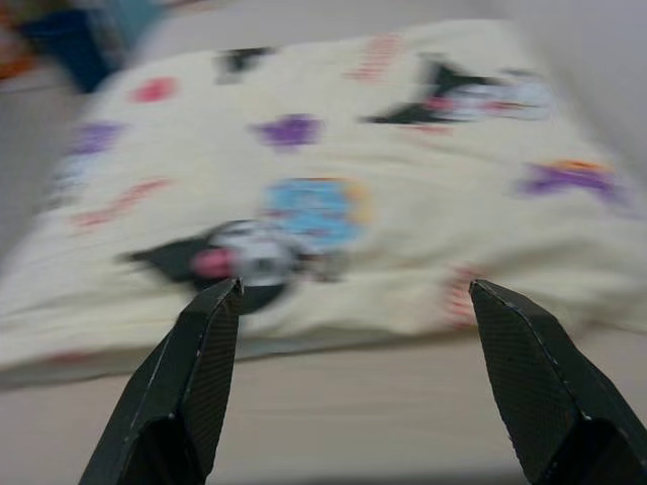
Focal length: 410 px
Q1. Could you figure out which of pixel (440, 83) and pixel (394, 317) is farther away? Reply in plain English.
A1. Of pixel (440, 83) and pixel (394, 317), the more distant from the viewpoint is pixel (440, 83).

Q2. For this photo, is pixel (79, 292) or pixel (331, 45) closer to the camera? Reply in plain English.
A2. Comparing how far pixel (79, 292) and pixel (331, 45) are from the camera, the nearer is pixel (79, 292).

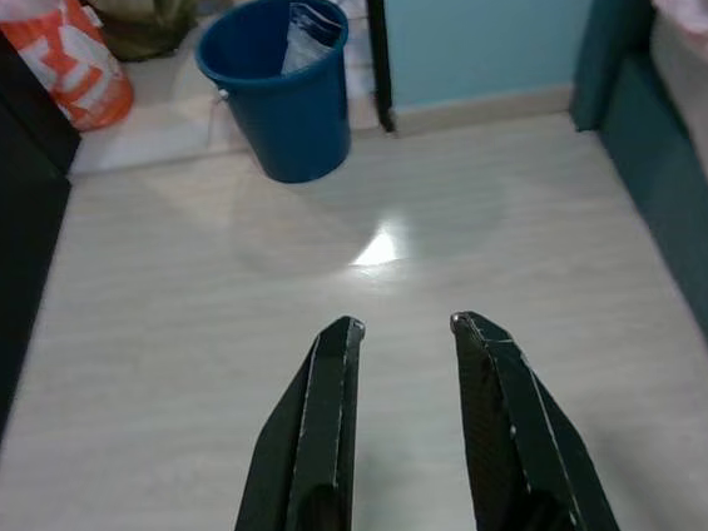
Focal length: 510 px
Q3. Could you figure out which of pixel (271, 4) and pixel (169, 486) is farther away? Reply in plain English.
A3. Of pixel (271, 4) and pixel (169, 486), the more distant from the viewpoint is pixel (271, 4).

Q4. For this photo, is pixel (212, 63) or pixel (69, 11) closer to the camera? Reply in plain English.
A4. Comparing how far pixel (212, 63) and pixel (69, 11) are from the camera, the nearer is pixel (212, 63).

